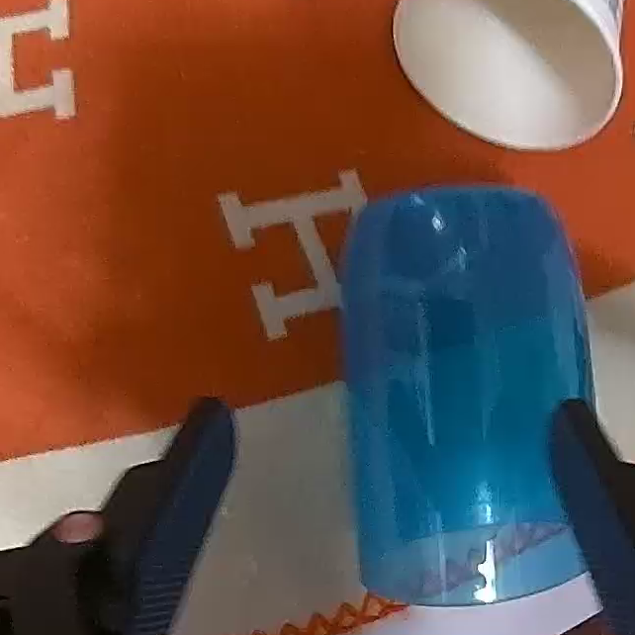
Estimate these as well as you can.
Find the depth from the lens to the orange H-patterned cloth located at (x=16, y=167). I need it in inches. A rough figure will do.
I'd estimate 6 inches.

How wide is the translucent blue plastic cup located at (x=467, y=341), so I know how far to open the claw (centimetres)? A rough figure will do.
About 6 centimetres, judging by the image.

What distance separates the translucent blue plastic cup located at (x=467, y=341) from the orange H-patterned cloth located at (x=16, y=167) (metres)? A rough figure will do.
approx 0.14 metres

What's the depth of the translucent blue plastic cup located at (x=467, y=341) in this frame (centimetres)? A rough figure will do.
14 centimetres, roughly.

